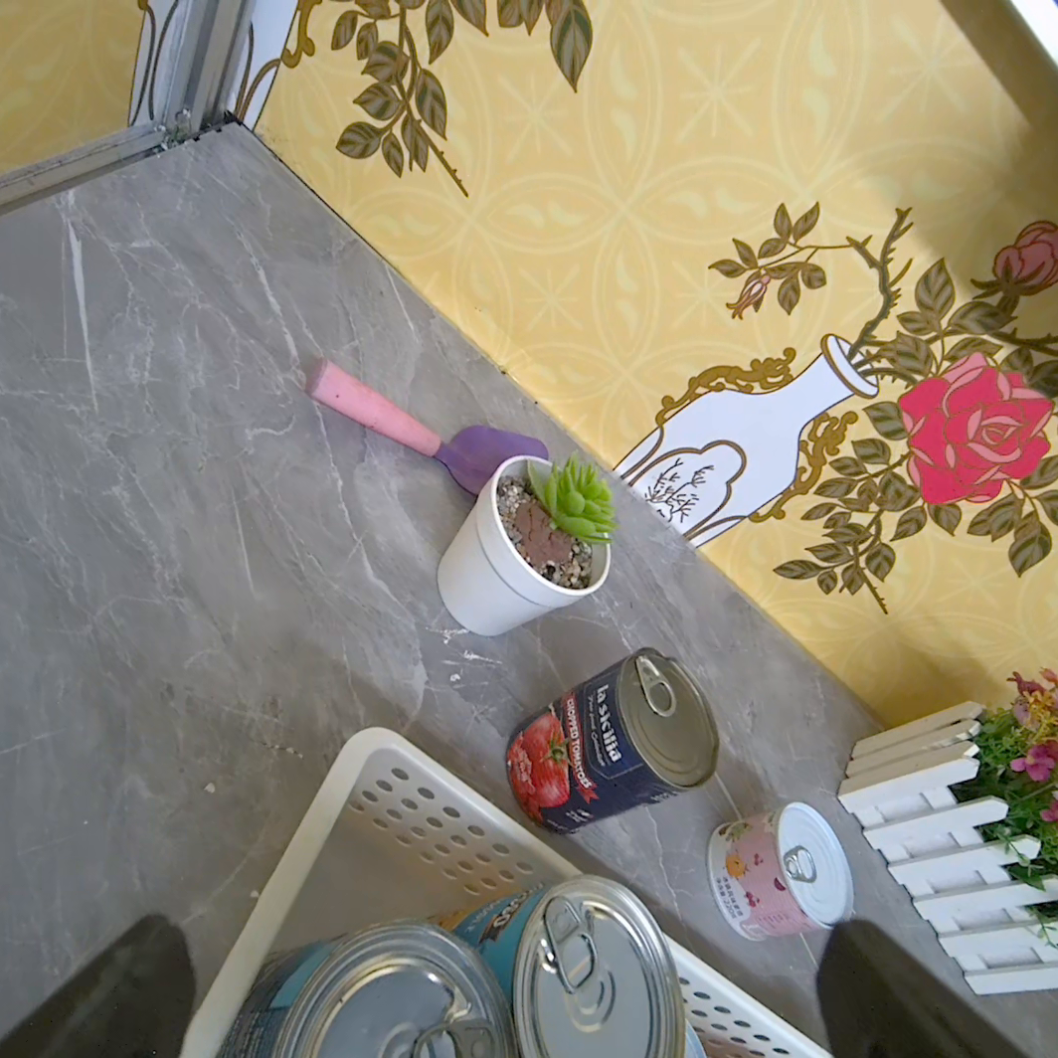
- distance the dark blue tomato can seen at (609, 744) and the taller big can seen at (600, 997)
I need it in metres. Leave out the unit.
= 0.117
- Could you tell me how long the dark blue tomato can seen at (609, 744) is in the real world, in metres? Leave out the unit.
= 0.124
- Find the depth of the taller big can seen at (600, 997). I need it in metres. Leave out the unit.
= 0.259
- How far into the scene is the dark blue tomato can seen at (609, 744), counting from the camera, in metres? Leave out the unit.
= 0.350
